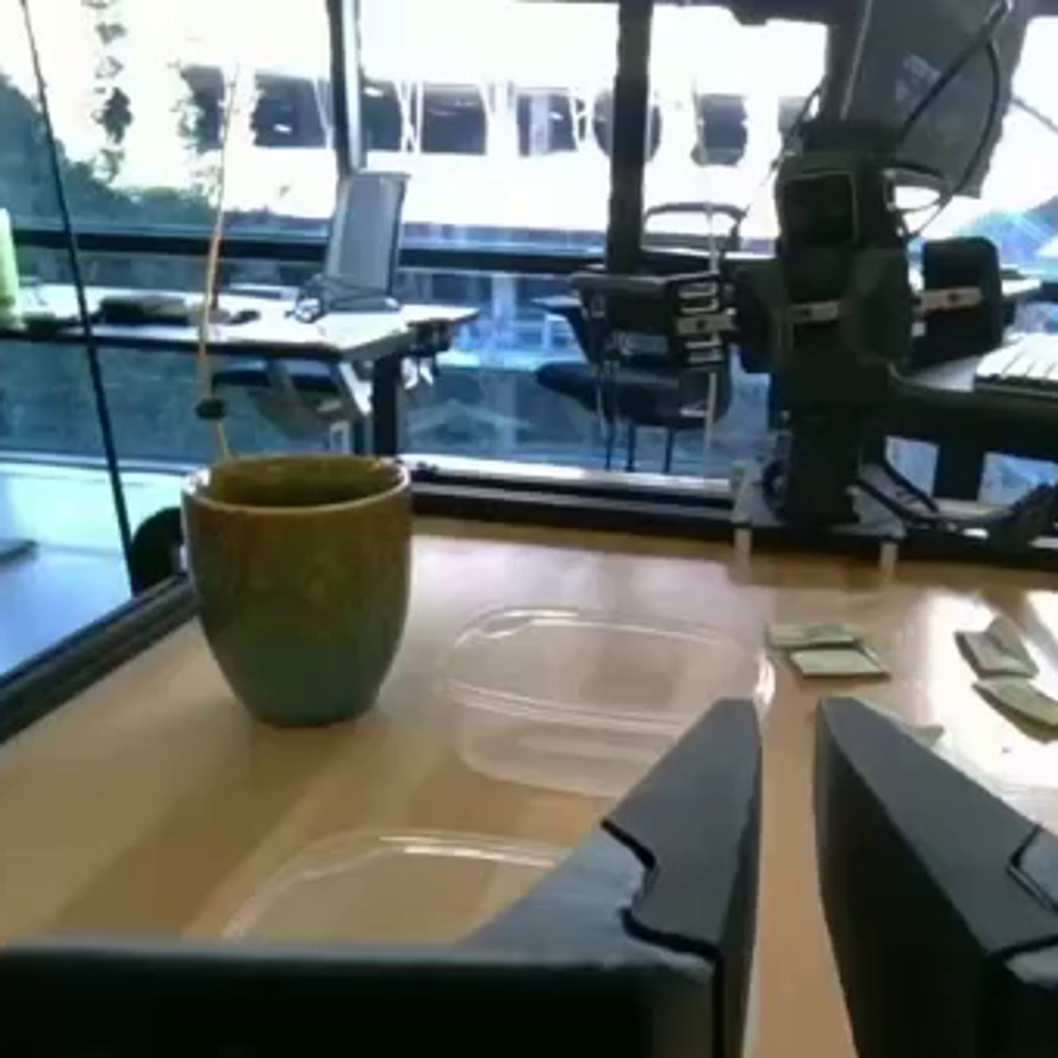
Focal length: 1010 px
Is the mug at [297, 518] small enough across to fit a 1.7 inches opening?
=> no
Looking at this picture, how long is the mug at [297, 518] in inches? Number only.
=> 5
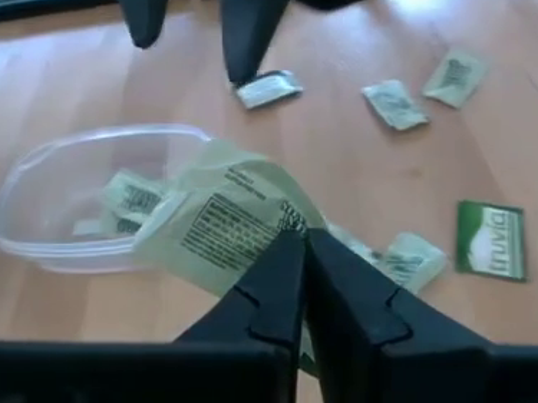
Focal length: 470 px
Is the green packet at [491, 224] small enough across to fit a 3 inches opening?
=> yes
